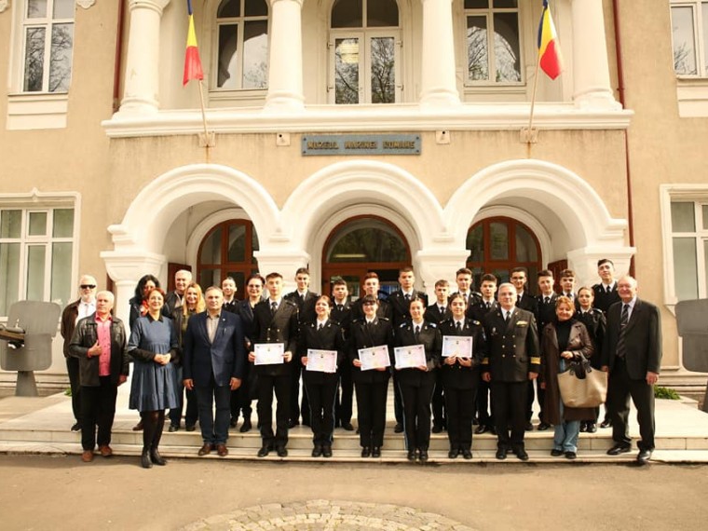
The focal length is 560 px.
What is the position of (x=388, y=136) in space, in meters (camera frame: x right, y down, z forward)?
(0.58, -2.14, 9.23)

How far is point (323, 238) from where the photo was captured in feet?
36.4

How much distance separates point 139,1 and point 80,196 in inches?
151

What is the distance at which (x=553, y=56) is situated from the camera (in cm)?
837

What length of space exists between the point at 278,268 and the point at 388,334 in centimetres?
321

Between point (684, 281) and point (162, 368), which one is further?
point (684, 281)

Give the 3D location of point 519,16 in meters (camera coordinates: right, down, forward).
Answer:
(3.43, -5.16, 11.48)

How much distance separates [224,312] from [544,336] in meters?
3.61

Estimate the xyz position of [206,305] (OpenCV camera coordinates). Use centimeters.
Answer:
(-168, 45, 638)

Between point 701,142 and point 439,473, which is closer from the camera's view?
point 439,473

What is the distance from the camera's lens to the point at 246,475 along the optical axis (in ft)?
18.9

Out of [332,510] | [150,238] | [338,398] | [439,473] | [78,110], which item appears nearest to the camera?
[332,510]

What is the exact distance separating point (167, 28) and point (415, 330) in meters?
8.17

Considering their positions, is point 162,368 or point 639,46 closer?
point 162,368

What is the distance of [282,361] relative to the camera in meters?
6.15

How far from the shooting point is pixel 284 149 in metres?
9.32

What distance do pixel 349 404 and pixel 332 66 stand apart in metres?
7.55

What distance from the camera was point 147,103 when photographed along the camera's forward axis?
9.77 m

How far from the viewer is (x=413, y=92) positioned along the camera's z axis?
446 inches

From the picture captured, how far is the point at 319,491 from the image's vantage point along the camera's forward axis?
17.4 ft

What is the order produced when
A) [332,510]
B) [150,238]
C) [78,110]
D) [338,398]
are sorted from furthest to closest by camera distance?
1. [78,110]
2. [150,238]
3. [338,398]
4. [332,510]

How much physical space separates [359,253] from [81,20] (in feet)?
24.2

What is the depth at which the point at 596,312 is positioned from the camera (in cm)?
642
